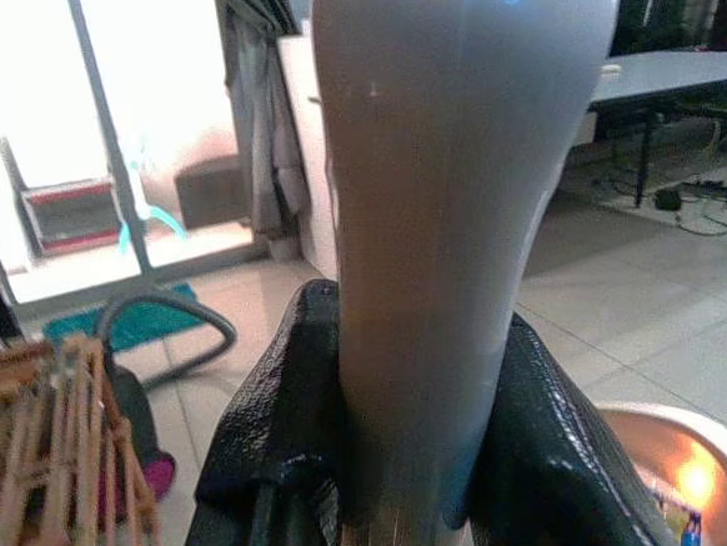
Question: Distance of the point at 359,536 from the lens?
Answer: Close to 0.083 m.

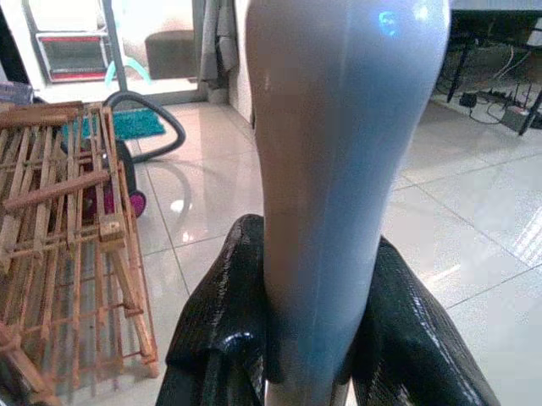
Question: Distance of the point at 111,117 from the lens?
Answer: Close to 0.859 m.

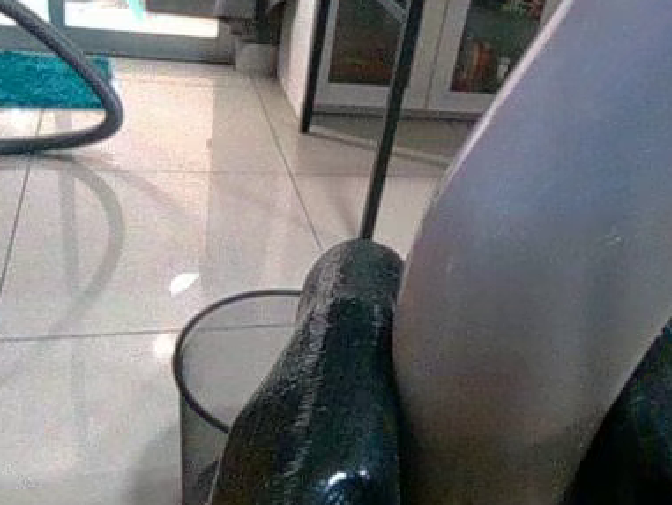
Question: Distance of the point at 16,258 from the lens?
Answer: Close to 1.183 m.

